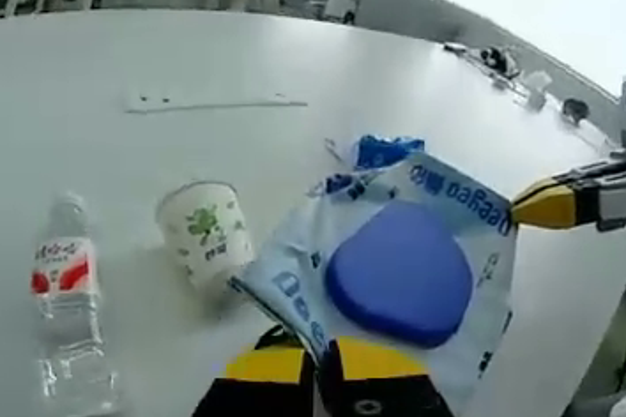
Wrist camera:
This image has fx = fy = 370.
1. If the image centre were the origin and the x-axis pointed left, would the bottle @ (68, 304)'s x value be positive or negative?
positive
2. Discarding the one that sits lower in the picture, which of the bottle @ (68, 304) or the cup @ (204, 234) is kept?
the cup
3. Which has less clearance from the photo's bottom edge, the bottle @ (68, 304) or the cup @ (204, 234)?
the bottle
4. If the photo were rotated a quarter turn counterclockwise, would the bottle @ (68, 304) end up nearer the bottom or top?
bottom
5. Bucketing x into two bins where bin 0 is the left half, which does the cup @ (204, 234) fall in, column 0 or column 1?
column 0
6. What sign is the cup @ (204, 234)'s horizontal offset from centre if leftward counts as positive, negative or positive?
positive
